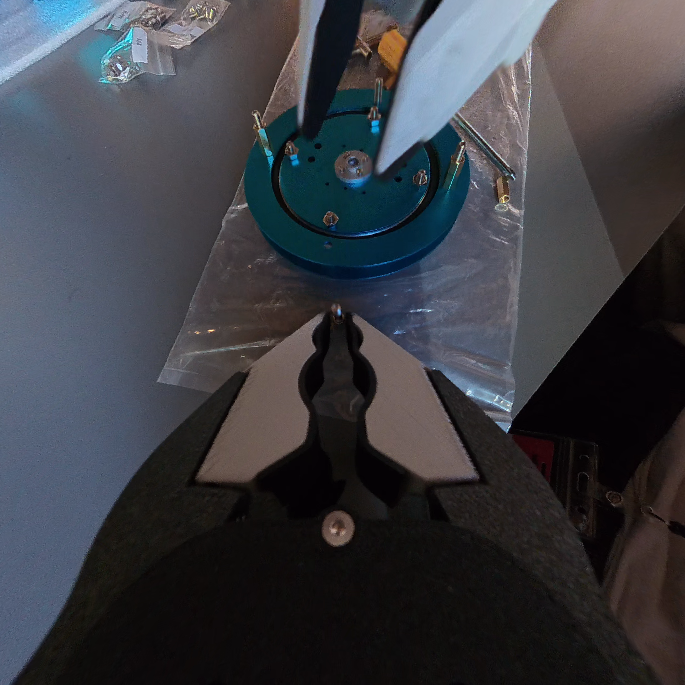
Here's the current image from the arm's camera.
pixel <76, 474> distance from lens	14 cm
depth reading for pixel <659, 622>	17 cm
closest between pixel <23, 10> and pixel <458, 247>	pixel <458, 247>
